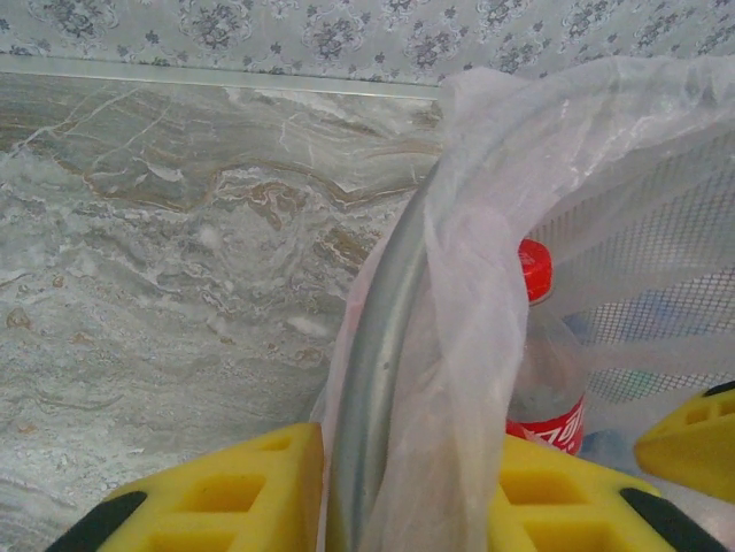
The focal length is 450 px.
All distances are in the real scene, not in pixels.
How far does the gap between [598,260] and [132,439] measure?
0.998 feet

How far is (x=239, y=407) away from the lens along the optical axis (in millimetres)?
327

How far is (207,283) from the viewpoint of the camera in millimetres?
356

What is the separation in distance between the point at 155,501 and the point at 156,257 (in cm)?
32.6

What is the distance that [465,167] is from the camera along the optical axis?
87 mm

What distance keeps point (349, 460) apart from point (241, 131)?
0.412m

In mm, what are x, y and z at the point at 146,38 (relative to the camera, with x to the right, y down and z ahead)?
(-213, -223, 419)

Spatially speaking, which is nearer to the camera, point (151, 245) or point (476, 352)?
point (476, 352)

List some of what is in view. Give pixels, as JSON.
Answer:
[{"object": "red-capped cola bottle", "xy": [534, 345]}]

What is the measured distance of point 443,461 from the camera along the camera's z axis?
6.3cm

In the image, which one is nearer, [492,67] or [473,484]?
[473,484]

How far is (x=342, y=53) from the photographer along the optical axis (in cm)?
48.5

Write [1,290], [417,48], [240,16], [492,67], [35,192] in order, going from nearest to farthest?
[1,290], [35,192], [240,16], [417,48], [492,67]

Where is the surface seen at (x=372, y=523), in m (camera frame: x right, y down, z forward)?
(0.000, 0.034, 0.063)

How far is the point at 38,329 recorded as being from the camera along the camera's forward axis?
30.7 cm

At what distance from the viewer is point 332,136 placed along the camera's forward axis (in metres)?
0.456

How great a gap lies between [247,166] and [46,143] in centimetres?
15.9

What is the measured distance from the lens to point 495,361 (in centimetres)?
7.0
